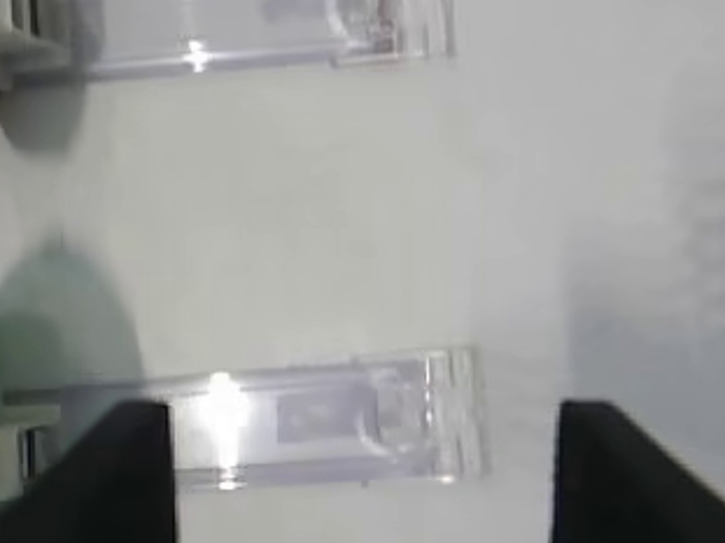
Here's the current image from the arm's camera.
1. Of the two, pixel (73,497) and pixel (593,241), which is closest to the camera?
pixel (73,497)
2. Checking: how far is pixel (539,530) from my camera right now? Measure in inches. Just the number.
13.2
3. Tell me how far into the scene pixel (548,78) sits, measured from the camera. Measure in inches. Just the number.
13.3
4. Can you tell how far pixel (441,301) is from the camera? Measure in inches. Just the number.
13.5
